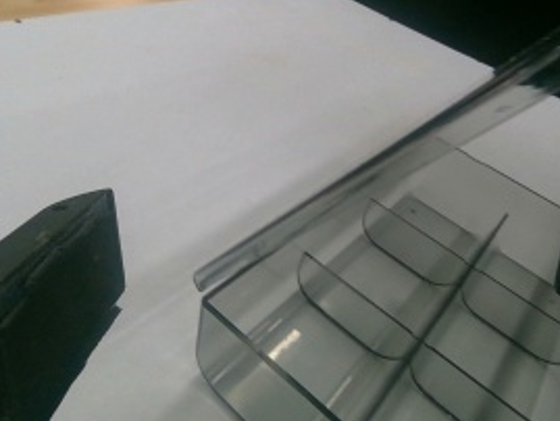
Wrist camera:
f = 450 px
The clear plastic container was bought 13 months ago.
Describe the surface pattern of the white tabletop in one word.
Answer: plain
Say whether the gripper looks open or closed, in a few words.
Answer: It looks open
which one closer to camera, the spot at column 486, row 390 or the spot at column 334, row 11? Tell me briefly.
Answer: It's the spot at column 486, row 390.
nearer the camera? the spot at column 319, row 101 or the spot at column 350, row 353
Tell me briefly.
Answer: That would be the spot at column 350, row 353.
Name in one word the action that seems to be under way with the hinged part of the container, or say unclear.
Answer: unclear
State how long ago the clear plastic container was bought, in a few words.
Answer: 13 months ago
